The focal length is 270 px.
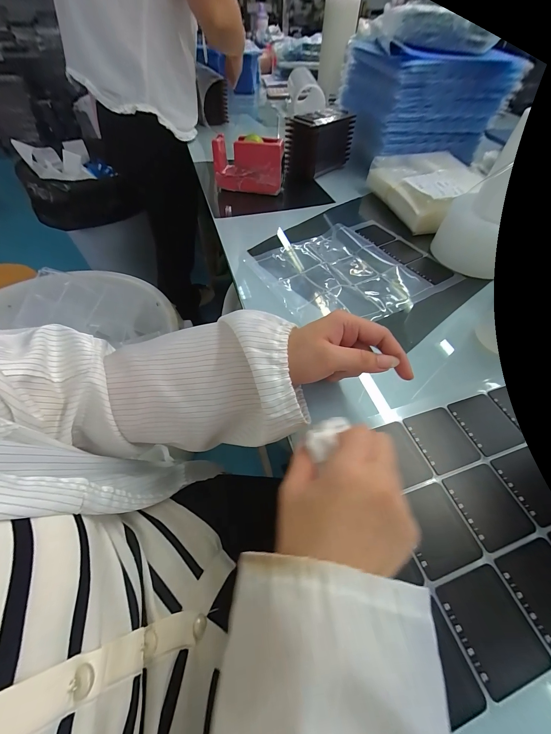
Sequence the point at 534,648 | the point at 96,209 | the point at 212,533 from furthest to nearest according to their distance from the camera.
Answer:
the point at 96,209 → the point at 212,533 → the point at 534,648

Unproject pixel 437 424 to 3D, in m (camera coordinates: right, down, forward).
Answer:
(0.159, 0.056, 0.269)

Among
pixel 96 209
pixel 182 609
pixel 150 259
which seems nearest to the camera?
pixel 182 609

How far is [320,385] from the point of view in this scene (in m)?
0.293

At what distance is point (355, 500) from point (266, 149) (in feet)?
1.918

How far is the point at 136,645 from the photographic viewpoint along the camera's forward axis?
18.8 cm

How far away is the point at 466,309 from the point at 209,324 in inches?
13.53

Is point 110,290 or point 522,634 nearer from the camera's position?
point 522,634

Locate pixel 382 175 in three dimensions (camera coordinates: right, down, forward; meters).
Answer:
(0.209, -0.375, 0.533)

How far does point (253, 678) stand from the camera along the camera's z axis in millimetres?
132

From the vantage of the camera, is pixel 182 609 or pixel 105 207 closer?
pixel 182 609

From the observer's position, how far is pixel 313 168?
23.44 inches

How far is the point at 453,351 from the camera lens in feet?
1.064

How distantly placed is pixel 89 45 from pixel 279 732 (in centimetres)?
103.2

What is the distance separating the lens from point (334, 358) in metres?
0.222

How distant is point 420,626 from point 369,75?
851mm

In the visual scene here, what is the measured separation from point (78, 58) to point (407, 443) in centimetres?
92.9

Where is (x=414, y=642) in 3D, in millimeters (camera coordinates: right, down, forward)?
(73, 146, 144)

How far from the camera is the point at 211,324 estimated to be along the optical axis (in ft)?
0.954

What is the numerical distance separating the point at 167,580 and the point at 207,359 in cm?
20.3

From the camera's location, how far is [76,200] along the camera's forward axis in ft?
3.196

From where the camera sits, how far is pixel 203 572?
0.261 m

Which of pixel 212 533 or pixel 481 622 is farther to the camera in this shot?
pixel 212 533
